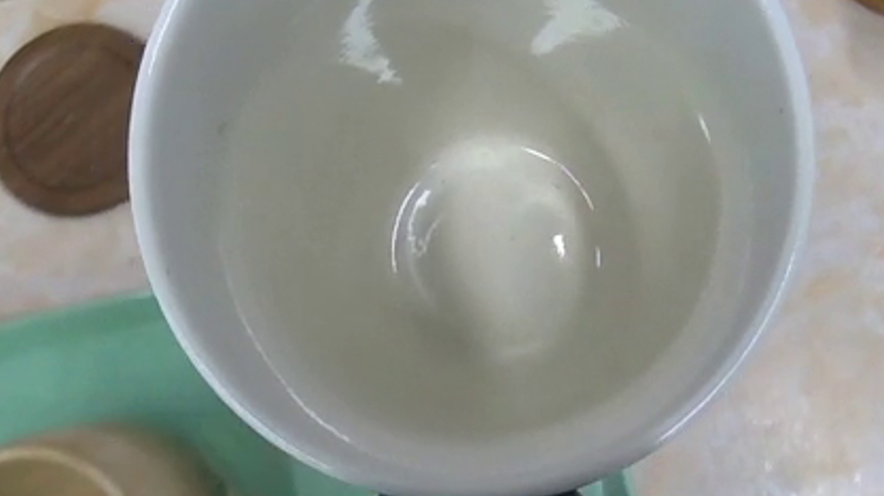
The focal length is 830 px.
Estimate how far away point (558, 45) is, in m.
0.13
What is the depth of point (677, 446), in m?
0.33
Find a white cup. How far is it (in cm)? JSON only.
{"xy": [471, 132], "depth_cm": 14.3}
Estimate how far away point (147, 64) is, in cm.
9.9
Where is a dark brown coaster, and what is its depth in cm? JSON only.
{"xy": [56, 111], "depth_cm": 37.0}
